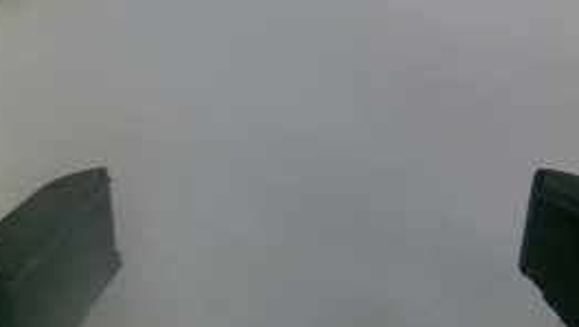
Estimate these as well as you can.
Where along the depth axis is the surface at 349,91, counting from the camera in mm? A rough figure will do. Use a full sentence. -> The range from the camera to the surface at 349,91 is 244mm.
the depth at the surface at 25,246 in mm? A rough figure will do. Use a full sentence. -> The depth of the surface at 25,246 is 64mm.
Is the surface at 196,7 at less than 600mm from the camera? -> Yes
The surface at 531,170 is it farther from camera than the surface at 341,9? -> No
